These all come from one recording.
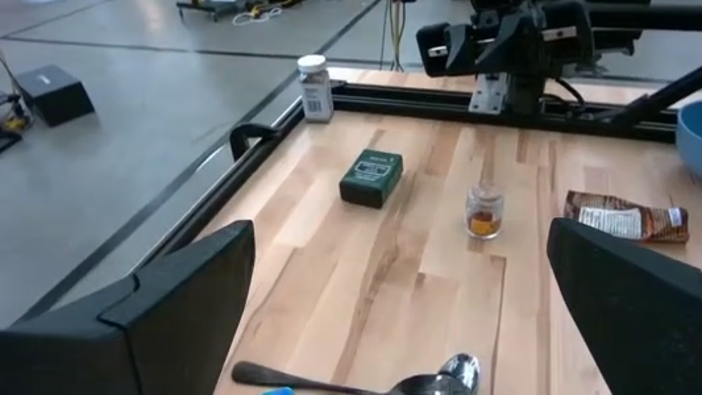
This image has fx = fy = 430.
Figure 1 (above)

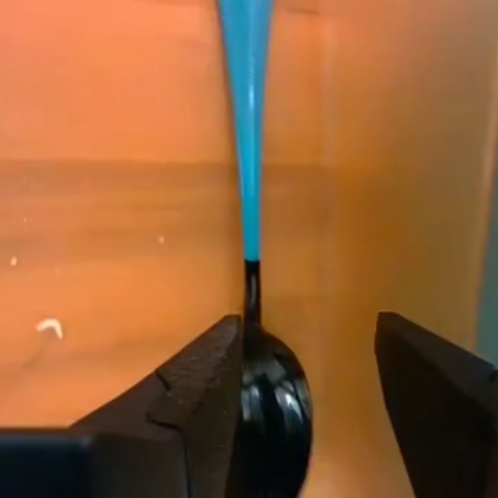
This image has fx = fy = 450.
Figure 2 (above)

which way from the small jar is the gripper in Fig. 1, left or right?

left

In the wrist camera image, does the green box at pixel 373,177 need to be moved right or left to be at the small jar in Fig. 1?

right

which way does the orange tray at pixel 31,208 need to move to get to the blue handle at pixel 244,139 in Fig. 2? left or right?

right

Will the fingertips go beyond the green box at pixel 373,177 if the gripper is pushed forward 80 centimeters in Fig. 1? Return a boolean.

true

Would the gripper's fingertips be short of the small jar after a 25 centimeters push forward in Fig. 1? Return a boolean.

true

